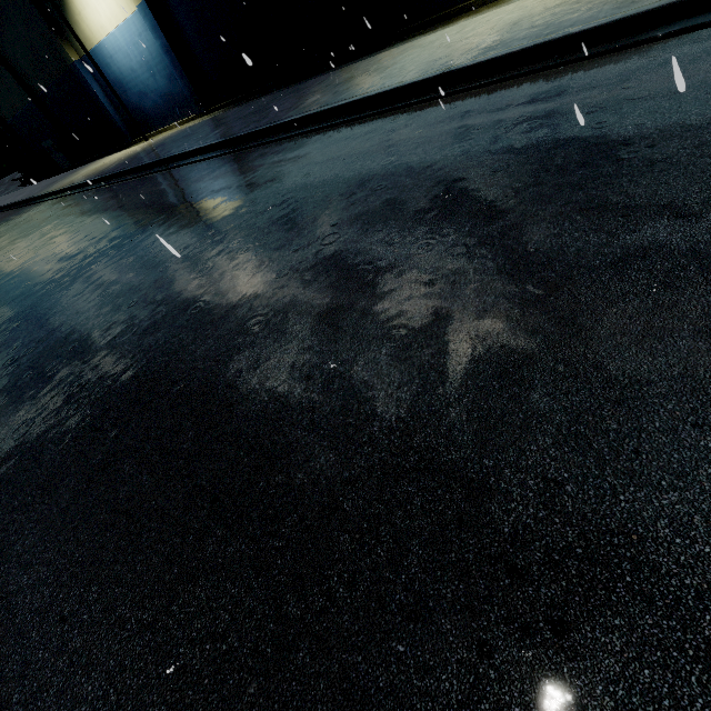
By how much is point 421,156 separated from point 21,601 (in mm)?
5685

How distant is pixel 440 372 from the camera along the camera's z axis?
2180 mm

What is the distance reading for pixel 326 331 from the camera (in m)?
2.86

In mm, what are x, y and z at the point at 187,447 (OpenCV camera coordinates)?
(-1187, 647, 2508)

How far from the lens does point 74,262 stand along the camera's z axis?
7.53 m

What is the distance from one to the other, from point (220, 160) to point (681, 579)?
11.6 meters

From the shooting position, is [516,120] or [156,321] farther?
[516,120]

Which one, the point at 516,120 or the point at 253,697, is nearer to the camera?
the point at 253,697

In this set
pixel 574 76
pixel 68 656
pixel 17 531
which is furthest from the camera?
pixel 574 76

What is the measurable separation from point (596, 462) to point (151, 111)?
3214cm

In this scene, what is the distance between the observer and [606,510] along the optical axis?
1.42m

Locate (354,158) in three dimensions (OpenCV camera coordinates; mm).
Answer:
(-9, -3170, 5715)

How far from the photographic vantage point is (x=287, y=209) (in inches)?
204

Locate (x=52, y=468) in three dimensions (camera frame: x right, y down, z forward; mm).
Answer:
(-2458, 916, 2887)

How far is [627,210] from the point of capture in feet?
8.52

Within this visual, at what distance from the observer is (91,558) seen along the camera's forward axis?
7.02ft

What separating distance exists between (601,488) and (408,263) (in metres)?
2.20

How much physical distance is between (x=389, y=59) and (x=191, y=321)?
33.7 ft

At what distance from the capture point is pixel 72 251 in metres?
8.38

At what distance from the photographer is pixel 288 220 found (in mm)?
4855

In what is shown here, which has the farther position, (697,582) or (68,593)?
(68,593)

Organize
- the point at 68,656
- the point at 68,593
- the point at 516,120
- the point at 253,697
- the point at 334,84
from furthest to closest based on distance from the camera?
the point at 334,84, the point at 516,120, the point at 68,593, the point at 68,656, the point at 253,697

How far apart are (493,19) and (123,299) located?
33.8 ft
